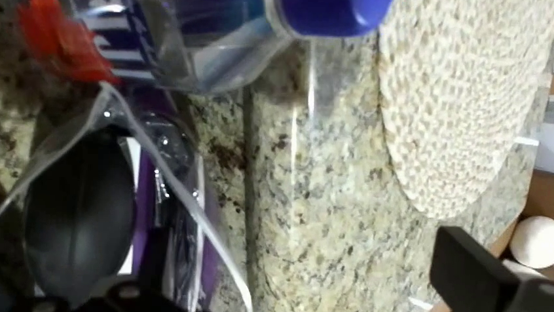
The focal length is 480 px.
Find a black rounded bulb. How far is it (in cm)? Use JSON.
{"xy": [79, 219], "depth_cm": 21.1}
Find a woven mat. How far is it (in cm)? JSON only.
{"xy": [456, 78], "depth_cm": 35.1}
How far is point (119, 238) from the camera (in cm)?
22.4
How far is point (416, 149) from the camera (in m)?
0.330
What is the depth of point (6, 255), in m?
0.254
